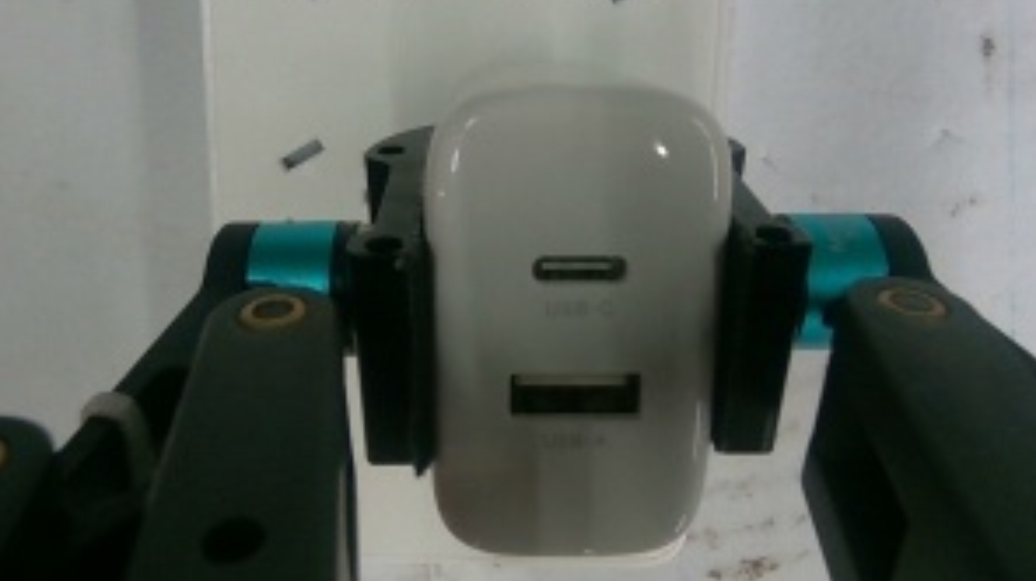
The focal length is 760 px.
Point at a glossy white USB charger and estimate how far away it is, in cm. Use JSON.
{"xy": [575, 320], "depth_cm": 8.4}
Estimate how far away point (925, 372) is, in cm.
6.4
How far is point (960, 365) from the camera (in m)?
0.07
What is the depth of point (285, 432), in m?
0.06
